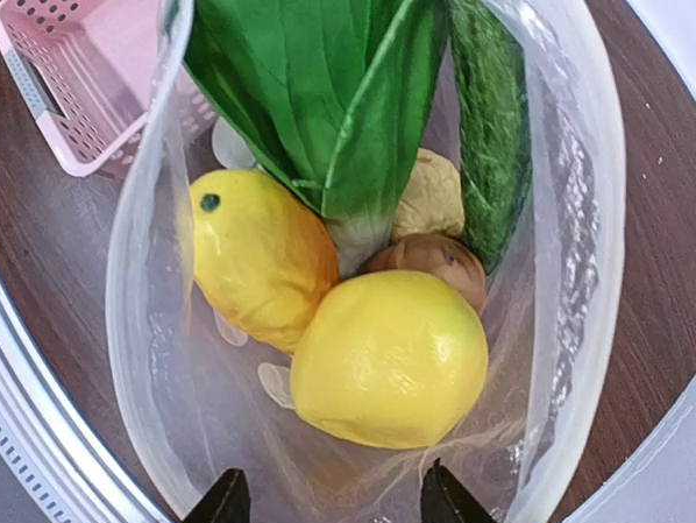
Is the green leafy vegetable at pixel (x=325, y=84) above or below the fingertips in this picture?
The green leafy vegetable at pixel (x=325, y=84) appears above the fingertips in the picture.

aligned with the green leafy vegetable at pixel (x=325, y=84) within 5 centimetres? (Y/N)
N.

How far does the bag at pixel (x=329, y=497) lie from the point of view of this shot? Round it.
Looks like 28 centimetres.

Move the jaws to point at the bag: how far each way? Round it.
You'd go 0 centimetres left and 19 centimetres down.

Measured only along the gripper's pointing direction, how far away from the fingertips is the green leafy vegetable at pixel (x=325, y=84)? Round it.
Approx. 6 centimetres.

